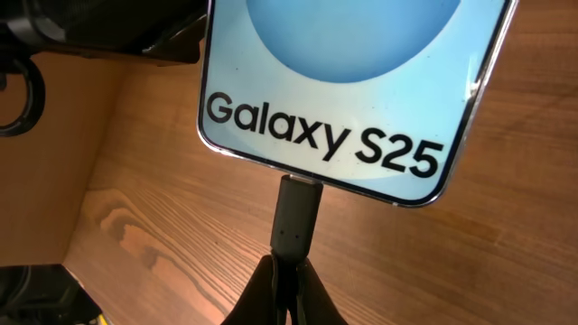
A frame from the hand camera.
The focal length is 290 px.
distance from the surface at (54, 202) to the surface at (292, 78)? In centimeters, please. About 82.1 centimeters, straight-line.
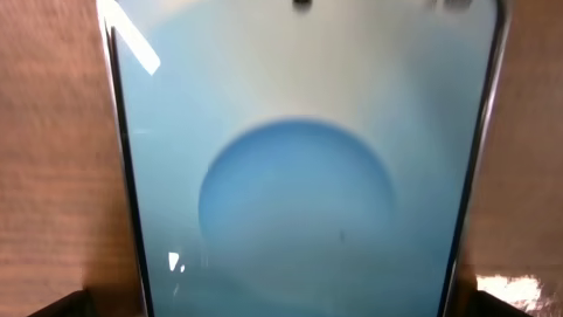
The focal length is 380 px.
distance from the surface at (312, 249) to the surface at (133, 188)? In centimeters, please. About 4.3 centimeters, straight-line.
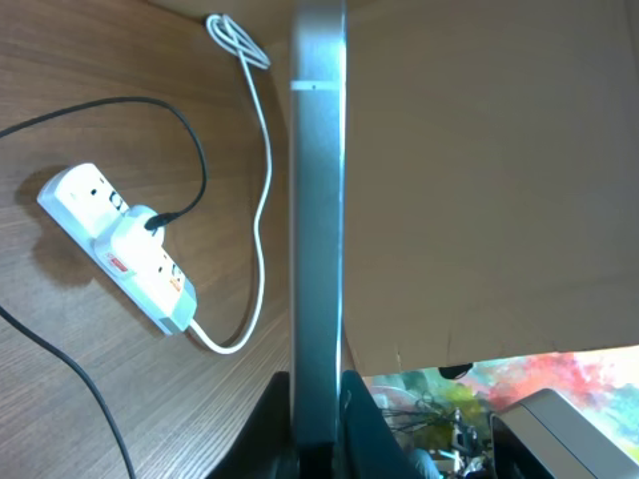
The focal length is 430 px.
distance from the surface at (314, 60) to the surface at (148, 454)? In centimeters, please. About 47.7 centimeters, straight-line.
